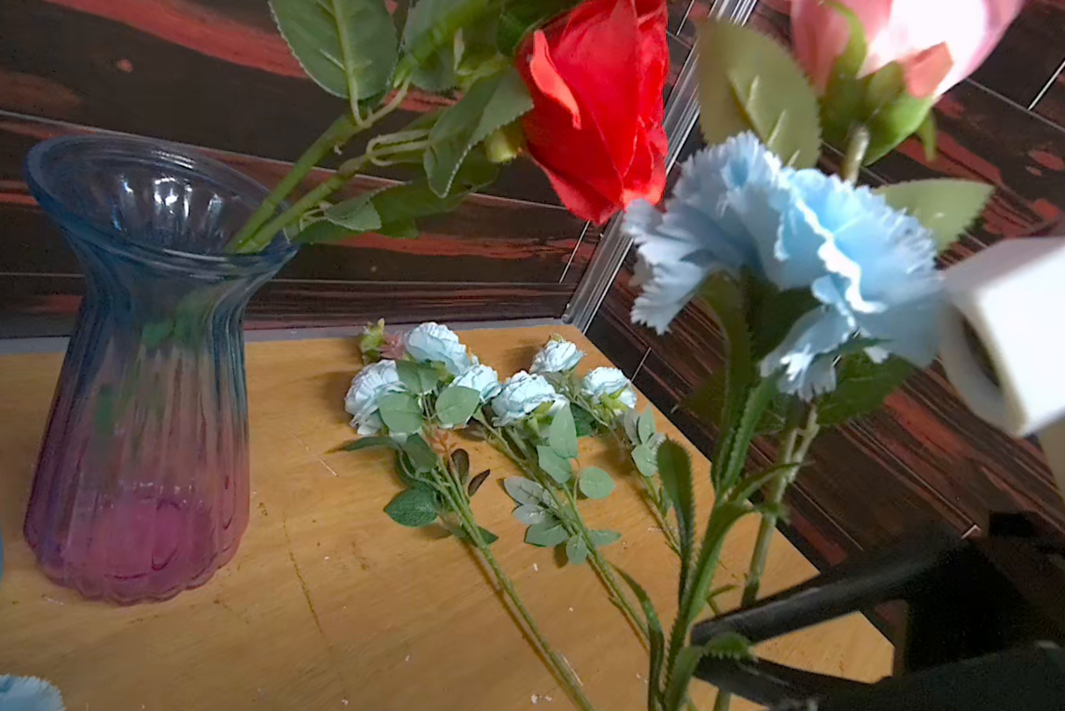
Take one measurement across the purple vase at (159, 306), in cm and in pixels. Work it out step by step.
Actual span ≈ 22.5 cm
Edges: (158, 600), (160, 144)
Apparent span = sqrt((160 - 158)^2 + (600 - 144)^2) = 456 px
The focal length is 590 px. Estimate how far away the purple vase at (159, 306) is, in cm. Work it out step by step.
Depth = focal length * actual span / apparent span = 590 * 22.5 / 456 = 29.1 cm
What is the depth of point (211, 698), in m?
0.32
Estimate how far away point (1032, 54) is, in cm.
56.4
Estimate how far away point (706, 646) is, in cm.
15.4
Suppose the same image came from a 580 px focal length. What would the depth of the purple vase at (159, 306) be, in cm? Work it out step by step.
Depth = focal length * actual span / apparent span = 580 * 22.5 / 456 = 28.6 cm
